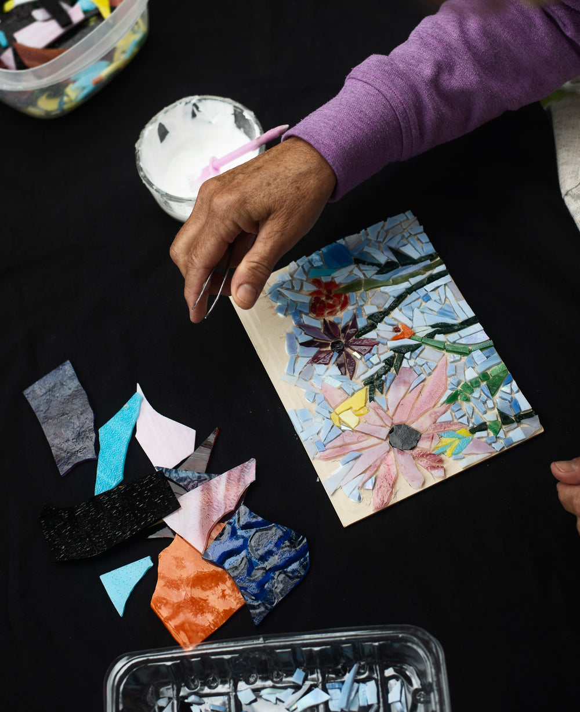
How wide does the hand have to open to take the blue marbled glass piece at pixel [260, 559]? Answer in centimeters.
about 9.8 cm
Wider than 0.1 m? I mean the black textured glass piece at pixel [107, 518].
no
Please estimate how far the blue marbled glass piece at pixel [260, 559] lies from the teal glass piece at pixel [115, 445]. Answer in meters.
about 0.204 m
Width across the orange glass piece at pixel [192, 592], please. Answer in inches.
about 3.5 in
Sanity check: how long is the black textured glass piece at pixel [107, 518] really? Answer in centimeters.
about 14.3 cm
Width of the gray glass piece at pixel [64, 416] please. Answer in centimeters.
about 5.9 cm
